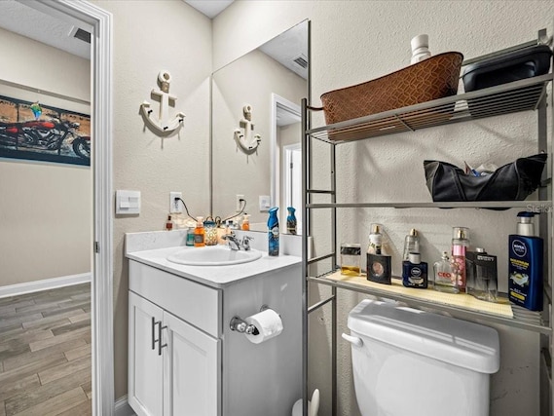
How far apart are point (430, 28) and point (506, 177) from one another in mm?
654

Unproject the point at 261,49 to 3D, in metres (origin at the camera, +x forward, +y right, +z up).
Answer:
(1.57, -0.09, 0.91)

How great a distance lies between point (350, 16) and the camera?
119 centimetres

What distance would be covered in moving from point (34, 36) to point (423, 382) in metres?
4.00

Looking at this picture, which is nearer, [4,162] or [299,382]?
[299,382]

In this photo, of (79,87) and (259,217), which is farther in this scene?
(79,87)

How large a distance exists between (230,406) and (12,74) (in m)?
3.54

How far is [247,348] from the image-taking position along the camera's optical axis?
103cm

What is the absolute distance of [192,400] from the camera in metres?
1.01

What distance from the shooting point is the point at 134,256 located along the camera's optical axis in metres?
1.34

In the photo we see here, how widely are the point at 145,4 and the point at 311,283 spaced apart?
1772mm

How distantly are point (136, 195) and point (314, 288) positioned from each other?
1047 millimetres

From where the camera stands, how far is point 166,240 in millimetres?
1572

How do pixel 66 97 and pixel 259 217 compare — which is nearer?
pixel 259 217

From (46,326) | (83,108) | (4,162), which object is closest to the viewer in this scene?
(46,326)

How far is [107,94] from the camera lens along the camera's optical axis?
1334mm

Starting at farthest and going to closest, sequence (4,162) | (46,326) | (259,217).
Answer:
(4,162)
(46,326)
(259,217)

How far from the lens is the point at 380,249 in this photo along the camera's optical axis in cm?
98

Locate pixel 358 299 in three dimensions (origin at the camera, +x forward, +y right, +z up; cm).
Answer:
(117, 34, -38)

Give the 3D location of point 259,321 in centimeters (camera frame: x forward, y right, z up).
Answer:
(93, -6, -39)

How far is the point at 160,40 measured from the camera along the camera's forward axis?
1587 mm

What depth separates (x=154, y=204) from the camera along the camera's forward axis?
1544 millimetres

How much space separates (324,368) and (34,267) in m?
3.51
